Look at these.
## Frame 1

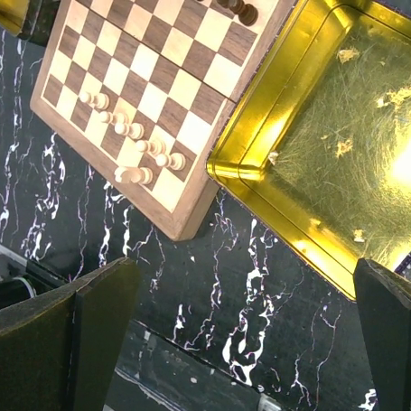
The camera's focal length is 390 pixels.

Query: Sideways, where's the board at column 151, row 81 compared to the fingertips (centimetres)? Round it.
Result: left 10
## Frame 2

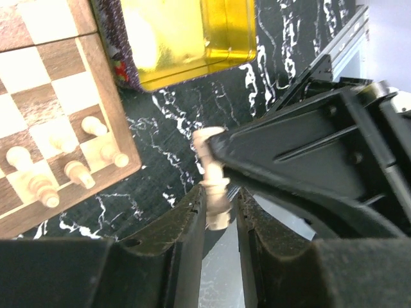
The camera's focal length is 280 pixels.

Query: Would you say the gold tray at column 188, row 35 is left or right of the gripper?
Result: left
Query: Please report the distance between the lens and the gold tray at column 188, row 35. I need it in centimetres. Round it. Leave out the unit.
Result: 33
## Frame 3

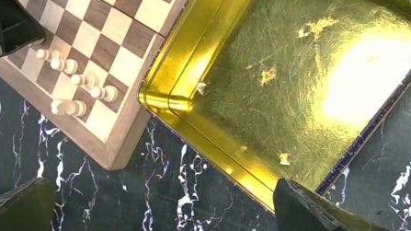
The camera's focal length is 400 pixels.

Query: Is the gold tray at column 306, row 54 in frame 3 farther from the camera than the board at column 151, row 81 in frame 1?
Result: no
